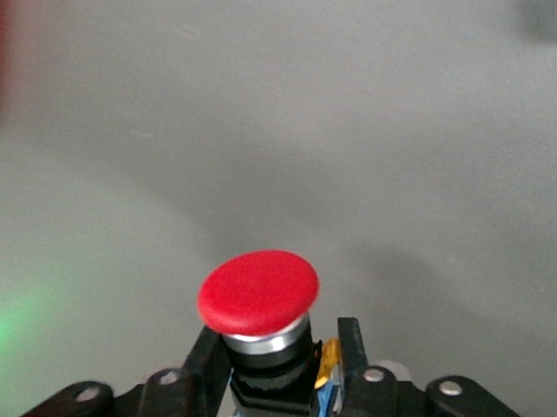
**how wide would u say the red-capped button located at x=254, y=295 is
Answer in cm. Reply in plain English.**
Just about 3.5 centimeters.

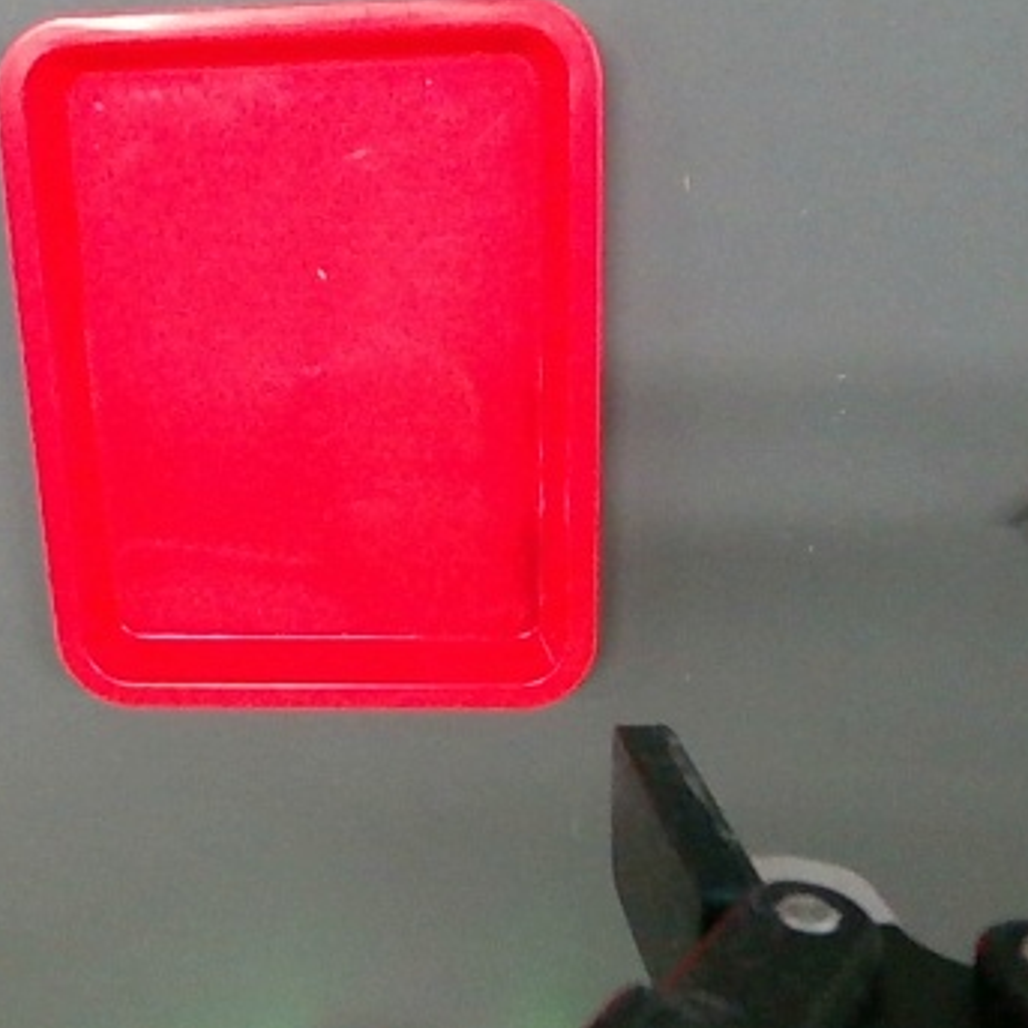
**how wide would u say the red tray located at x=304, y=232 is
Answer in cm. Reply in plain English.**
Just about 26.5 centimeters.

